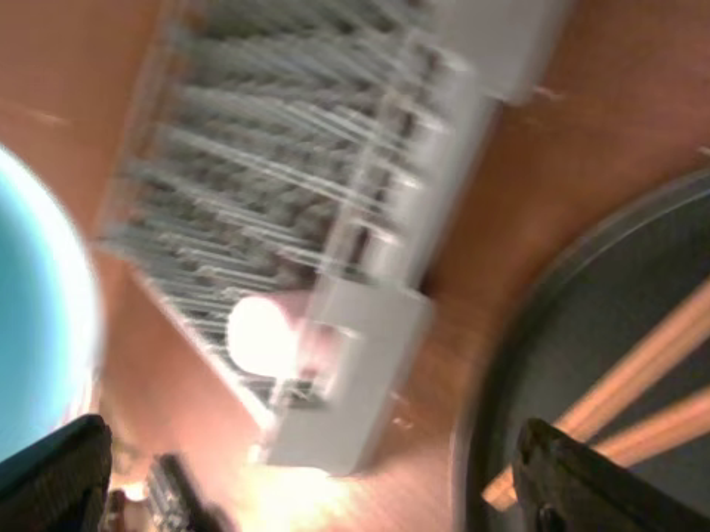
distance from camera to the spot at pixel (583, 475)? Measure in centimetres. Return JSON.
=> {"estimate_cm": 7.5}
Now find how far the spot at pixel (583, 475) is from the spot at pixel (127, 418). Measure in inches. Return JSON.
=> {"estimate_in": 30.4}
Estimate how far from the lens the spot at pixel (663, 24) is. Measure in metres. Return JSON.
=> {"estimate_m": 0.299}
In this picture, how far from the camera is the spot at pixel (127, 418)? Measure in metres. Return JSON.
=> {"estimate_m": 0.710}
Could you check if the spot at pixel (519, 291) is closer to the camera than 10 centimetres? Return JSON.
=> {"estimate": false}
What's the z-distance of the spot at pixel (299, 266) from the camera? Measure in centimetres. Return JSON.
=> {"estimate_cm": 47.2}
